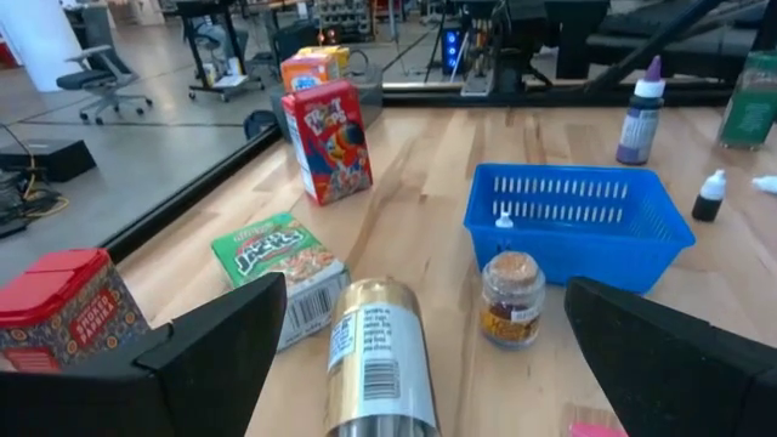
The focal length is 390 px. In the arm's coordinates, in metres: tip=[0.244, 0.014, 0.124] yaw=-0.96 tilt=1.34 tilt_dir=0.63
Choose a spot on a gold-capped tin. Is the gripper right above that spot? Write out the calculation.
Gold-capped tin: pixel (373, 356)
Spot straight below the gripper: below the image
Offset right in the image ≈ -0.032 m
Offset up in the image ≈ 0.068 m
Image right, in the arm's axes = (cos(yaw), sin(yaw)) = (cos(-0.96), sin(-0.96)) = (0.574, -0.819)
Image up, in the arm's axes = (-sin(yaw), cos(yaw)) = (0.819, 0.574)
Move = offset right × image right + offset up × image up = -0.032 × (0.574, -0.819) + 0.068 × (0.819, 0.574) = (0.037, 0.065) m
Goal = tip + move = (0.244, 0.014) + (0.037, 0.065) = (0.281, 0.079) m
Distance to move = √(0.037² + 0.065²) = 0.075 m
Lined up (within 0.02 m)? 0.075 ≥ 0.02, so no
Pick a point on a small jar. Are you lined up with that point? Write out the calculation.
Small jar: pixel (512, 298)
Spot straight below the gripper: below the image
Offset right in the image ≈ 0.065 m
Offset up in the image ≈ 0.126 m
Image right, in the arm's axes = (cos(yaw), sin(yaw)) = (cos(-0.96), sin(-0.96)) = (0.574, -0.819)
Image up, in the arm's axes = (-sin(yaw), cos(yaw)) = (0.819, 0.574)
Move = offset right × image right + offset up × image up = 0.065 × (0.574, -0.819) + 0.126 × (0.819, 0.574) = (0.141, 0.019) m
Goal = tip + move = (0.244, 0.014) + (0.141, 0.019) = (0.385, 0.033) m
Distance to move = √(0.141² + 0.019²) = 0.142 m
Lined up (within 0.02 m)? 0.142 ≥ 0.02, so no
